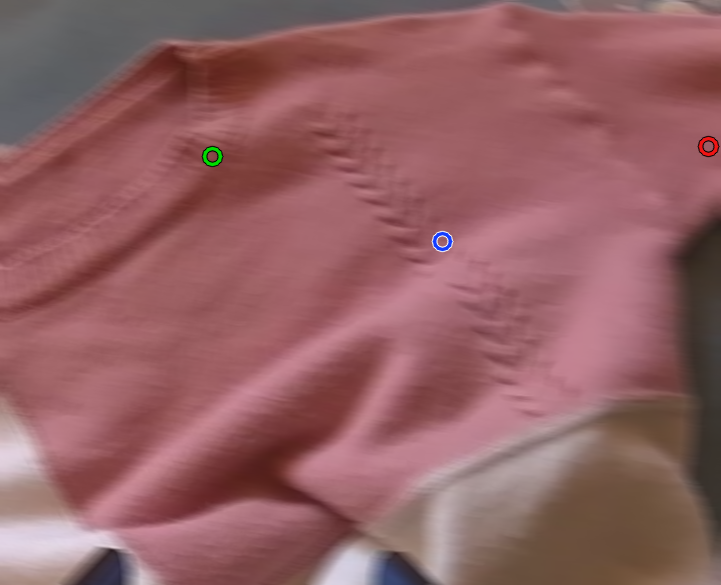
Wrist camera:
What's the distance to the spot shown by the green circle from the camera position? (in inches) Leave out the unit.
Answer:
11.0
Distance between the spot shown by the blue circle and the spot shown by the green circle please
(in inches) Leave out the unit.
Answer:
4.1
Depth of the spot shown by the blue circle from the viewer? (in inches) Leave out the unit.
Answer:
10.8
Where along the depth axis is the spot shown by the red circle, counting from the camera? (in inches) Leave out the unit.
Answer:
12.2
